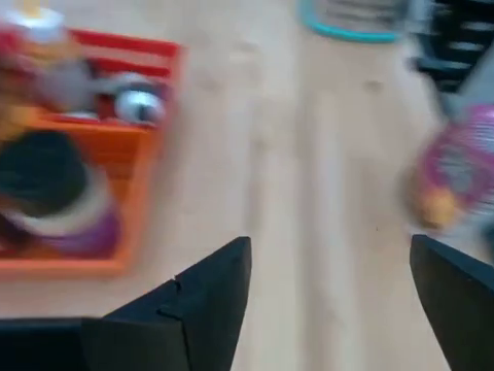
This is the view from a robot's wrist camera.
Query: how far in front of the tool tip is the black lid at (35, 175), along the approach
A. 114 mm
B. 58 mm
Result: B
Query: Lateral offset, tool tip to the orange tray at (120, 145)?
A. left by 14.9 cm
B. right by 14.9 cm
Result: A
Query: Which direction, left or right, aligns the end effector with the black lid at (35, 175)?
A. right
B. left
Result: B
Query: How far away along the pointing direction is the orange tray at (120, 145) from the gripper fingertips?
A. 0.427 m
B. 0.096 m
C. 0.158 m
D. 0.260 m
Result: C
